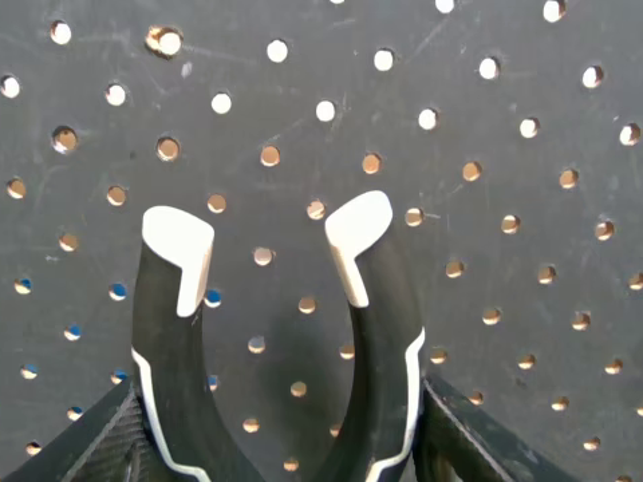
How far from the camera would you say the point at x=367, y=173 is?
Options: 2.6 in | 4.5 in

4.5 in

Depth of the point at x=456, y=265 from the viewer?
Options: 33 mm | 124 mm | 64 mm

124 mm

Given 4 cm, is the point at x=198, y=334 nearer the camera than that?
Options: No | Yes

No

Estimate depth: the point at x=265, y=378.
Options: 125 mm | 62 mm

125 mm

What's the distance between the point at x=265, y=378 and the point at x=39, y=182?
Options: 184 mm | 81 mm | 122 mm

81 mm

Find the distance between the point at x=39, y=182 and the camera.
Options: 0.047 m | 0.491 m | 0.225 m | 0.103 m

0.103 m

